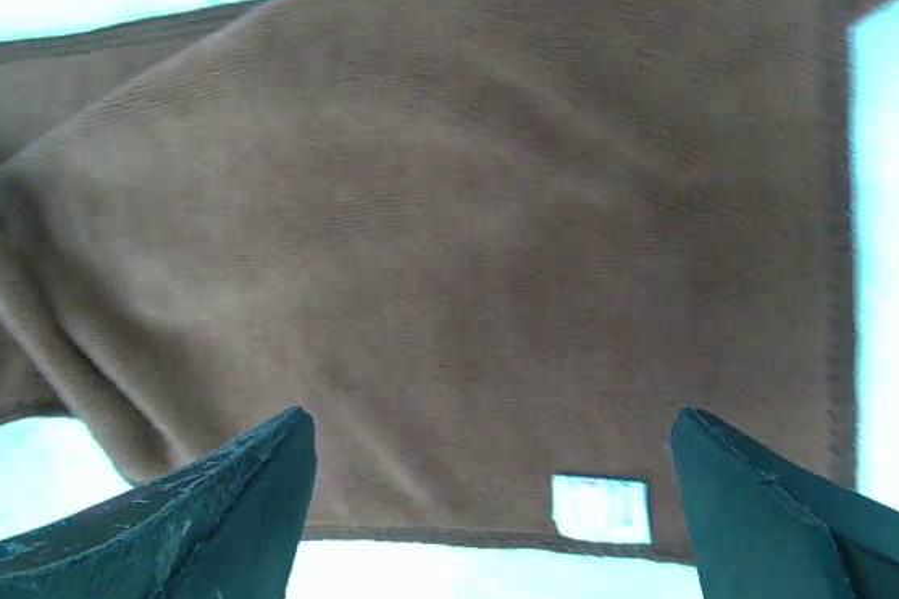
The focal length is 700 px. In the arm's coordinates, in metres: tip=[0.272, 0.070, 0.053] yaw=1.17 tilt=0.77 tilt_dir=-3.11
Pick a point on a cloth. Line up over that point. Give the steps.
Cloth: at (433, 197)
Going straight down, the gripper lands at: (558, 374)
Gap right in the image ≈ -0.035 m
Gap up in the image ≈ 0.046 m
Image right, in the arm's axes = (cos(yaw), sin(yaw)) = (cos(1.17), sin(1.17)) = (0.390, 0.921)
Image up, in the arm's axes = (-sin(yaw), cos(yaw)) = (-0.921, 0.390)
Move = gap right × image right + gap up × image up = -0.035 × (0.390, 0.921) + 0.046 × (-0.921, 0.390) = (-0.056, -0.014) m
Target = tip + move = (0.272, 0.070) + (-0.056, -0.014) = (0.216, 0.056) m
Length of the move = √((-0.056)² + (-0.014)²) = 0.058 m
Already lined up (within 0.02 m)? 0.058 ≥ 0.02, so no
